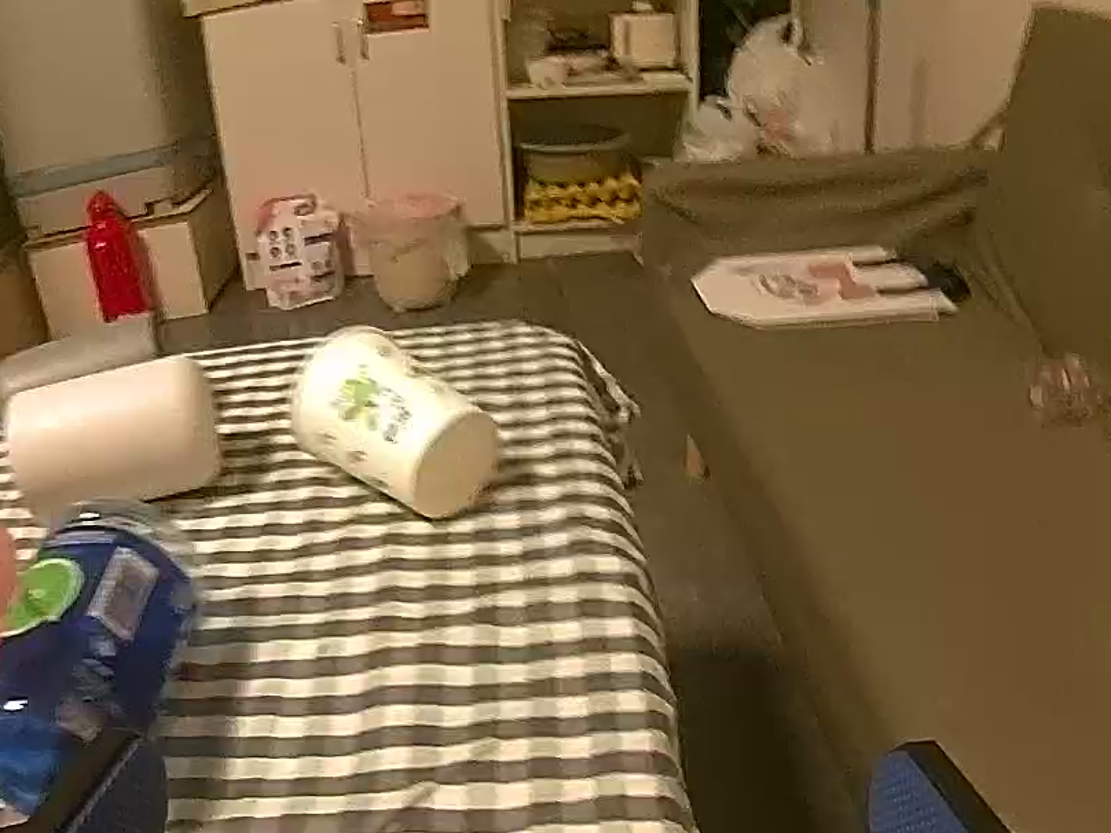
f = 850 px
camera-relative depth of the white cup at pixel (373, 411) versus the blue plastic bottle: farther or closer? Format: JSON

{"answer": "farther"}

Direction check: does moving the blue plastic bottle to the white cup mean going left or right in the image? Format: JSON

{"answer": "right"}

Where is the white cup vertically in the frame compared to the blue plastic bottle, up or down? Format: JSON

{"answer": "up"}

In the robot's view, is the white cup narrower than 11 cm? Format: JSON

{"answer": true}

